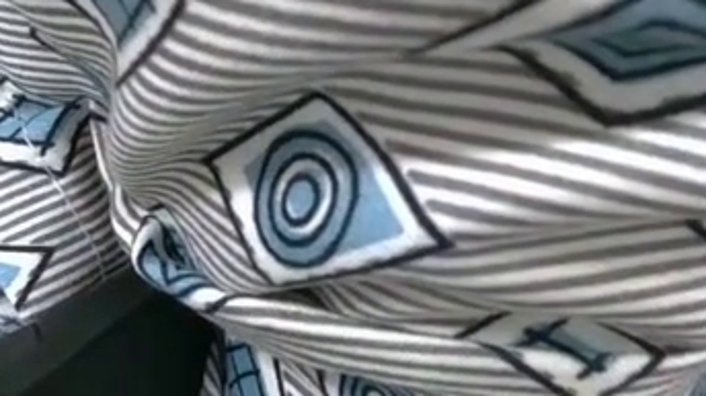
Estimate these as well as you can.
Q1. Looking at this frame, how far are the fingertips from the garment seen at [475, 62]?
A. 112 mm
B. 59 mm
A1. B

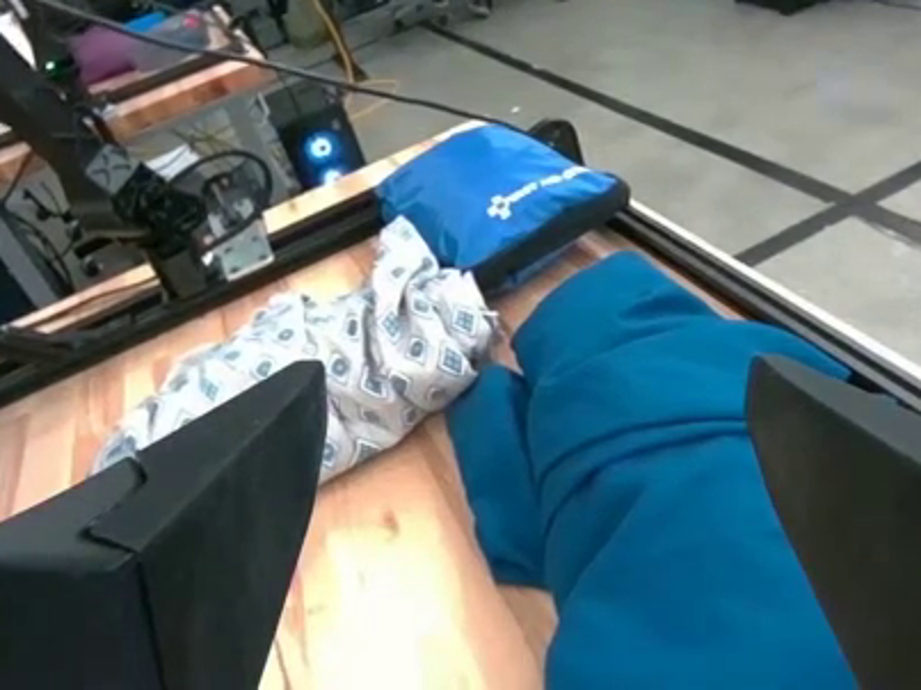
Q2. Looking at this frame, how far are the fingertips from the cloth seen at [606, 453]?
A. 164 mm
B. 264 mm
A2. B

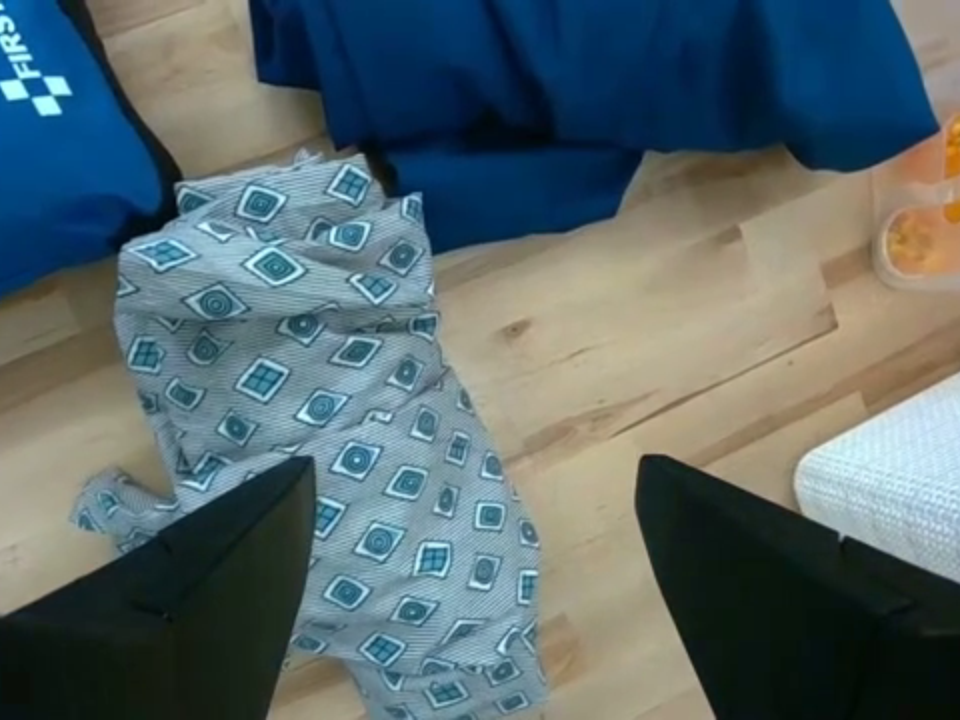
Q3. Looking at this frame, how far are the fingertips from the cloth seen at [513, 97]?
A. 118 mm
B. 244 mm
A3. B

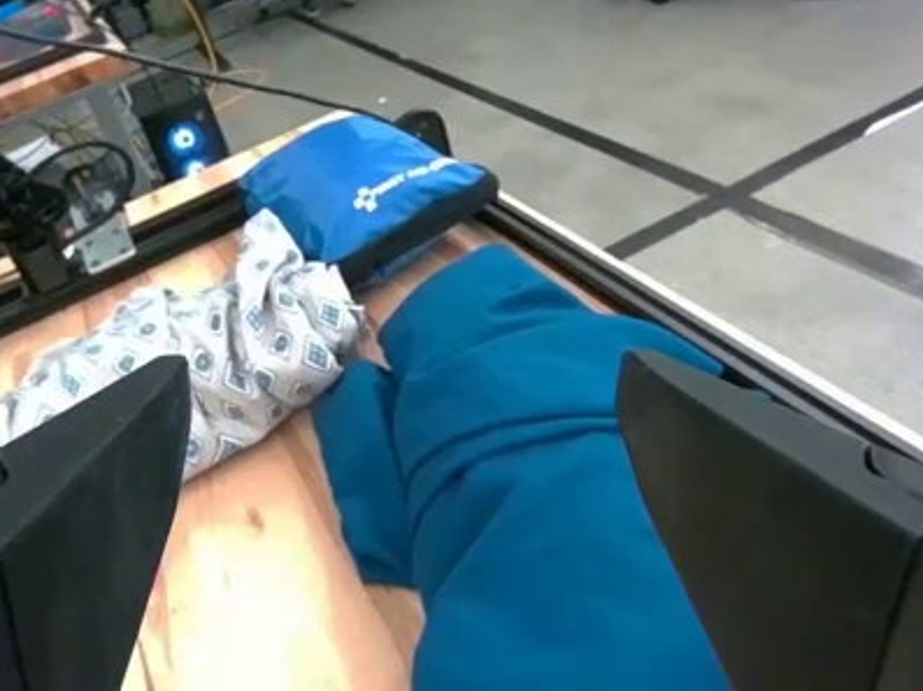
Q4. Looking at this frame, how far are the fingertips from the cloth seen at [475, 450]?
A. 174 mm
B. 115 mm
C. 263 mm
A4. C

